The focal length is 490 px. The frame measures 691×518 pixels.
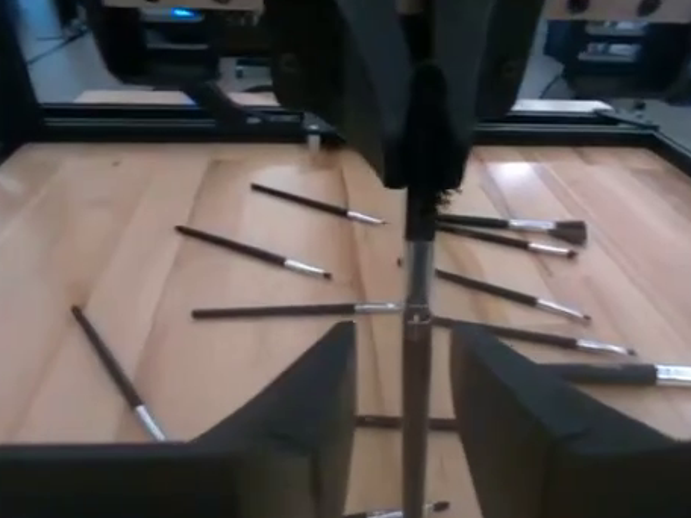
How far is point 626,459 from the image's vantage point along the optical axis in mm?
49

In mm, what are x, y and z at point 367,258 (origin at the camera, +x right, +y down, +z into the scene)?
(17, -1, 376)

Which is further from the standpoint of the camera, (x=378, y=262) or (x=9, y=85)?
(x=9, y=85)

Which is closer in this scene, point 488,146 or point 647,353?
point 647,353

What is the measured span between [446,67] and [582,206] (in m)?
0.42

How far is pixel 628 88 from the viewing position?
15.4 cm

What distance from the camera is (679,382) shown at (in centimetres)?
28.4

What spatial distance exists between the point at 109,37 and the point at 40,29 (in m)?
4.41

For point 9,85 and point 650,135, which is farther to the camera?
point 650,135

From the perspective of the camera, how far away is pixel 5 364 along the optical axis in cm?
28.0

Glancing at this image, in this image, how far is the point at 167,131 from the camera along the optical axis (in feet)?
1.75

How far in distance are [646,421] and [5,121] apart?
1.988 ft

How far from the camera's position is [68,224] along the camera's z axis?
0.40m

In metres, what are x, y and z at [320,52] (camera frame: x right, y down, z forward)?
(-0.007, -0.056, 0.132)

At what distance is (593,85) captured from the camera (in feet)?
0.50

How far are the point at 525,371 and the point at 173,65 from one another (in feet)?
0.46

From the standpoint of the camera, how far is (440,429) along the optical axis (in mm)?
253
